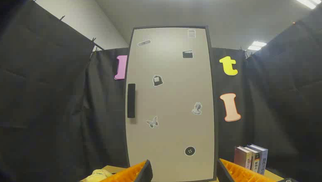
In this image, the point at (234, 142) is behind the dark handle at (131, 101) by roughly 65.8 centimeters.
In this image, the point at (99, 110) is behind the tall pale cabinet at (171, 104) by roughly 79.2 centimeters.
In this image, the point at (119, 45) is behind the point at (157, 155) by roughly 263.7 centimeters.
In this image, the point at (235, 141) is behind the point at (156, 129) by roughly 69.1 centimeters.
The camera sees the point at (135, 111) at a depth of 52.2 centimeters.
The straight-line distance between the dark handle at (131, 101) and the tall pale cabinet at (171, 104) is 15.8 centimeters.
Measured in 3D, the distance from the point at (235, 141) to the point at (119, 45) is 323.6 centimeters.
